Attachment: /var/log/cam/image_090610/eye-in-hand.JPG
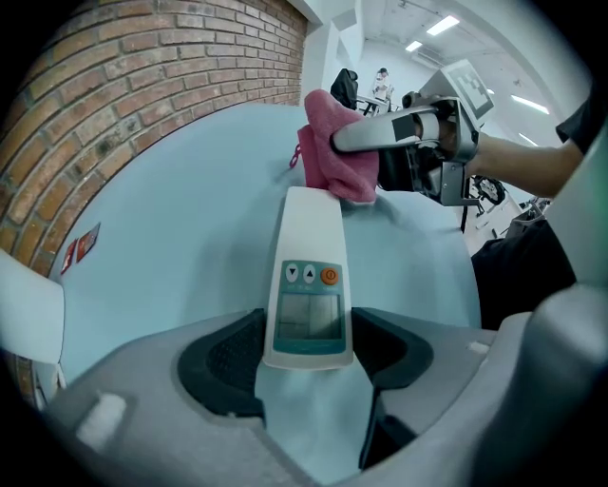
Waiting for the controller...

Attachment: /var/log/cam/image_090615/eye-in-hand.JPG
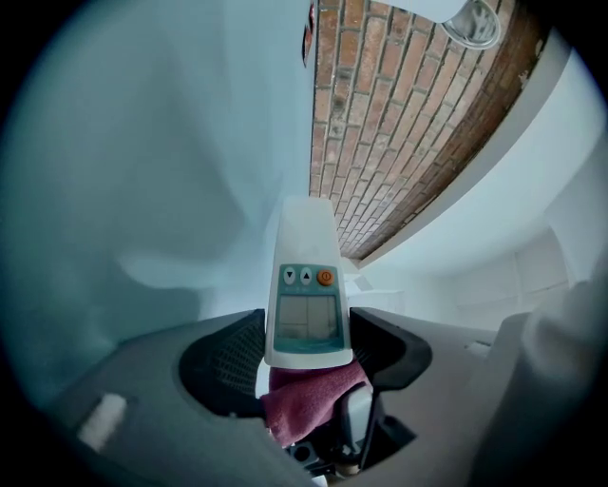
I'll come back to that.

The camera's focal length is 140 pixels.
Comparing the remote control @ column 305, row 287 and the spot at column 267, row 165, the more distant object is the spot at column 267, row 165.
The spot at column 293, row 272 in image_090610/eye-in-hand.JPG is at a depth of 101 millimeters.
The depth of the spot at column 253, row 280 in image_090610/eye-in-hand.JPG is 109 millimeters.
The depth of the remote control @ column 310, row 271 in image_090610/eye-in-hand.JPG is 102 millimeters.
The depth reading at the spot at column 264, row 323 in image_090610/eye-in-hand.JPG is 97 millimeters.
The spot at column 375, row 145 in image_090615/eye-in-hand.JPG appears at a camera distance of 452 millimeters.
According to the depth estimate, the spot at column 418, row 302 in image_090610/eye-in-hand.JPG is 112 millimeters from the camera.
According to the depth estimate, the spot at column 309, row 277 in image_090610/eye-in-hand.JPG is 100 millimeters from the camera.
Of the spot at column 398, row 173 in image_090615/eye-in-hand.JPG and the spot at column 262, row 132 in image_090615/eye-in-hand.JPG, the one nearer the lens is the spot at column 262, row 132 in image_090615/eye-in-hand.JPG.
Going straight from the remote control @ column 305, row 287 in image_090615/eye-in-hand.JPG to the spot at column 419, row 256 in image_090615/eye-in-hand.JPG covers 1281 millimeters.
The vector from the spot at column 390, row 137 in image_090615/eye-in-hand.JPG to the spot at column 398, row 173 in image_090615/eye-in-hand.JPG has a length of 183 millimeters.
